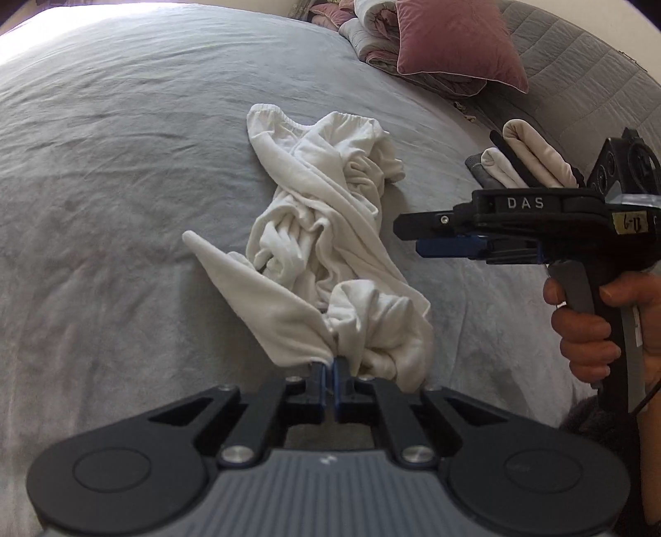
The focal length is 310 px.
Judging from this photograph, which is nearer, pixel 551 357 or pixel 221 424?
pixel 221 424

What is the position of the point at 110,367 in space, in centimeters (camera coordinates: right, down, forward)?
(-11.7, 4.0, 13.2)

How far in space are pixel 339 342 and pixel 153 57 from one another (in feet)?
1.850

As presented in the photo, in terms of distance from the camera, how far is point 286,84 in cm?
43.1

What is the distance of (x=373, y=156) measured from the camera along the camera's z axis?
0.305m

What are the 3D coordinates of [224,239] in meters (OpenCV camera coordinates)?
(-0.073, -0.037, 0.208)

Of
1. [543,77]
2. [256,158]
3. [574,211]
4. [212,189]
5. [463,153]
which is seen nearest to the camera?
[574,211]

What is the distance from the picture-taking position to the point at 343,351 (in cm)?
14.8

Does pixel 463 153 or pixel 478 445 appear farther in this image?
pixel 463 153

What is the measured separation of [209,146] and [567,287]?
32.3 cm

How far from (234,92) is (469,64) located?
28.08 inches

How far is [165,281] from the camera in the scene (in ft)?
0.565

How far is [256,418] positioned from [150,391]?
0.098m

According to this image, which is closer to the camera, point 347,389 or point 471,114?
point 347,389

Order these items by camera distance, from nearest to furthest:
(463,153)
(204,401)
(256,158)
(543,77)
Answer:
(204,401)
(256,158)
(463,153)
(543,77)

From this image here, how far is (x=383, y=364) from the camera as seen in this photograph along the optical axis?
16.2 cm

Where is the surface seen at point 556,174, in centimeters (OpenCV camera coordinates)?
(39.2, -20.0, 39.4)

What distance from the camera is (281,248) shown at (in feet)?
0.583

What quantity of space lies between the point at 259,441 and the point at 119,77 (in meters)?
0.499

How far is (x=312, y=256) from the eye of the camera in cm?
19.3

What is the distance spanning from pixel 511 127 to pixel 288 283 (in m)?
0.550

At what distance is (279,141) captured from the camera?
0.926 feet

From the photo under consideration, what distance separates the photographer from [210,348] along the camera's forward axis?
16.3 centimetres
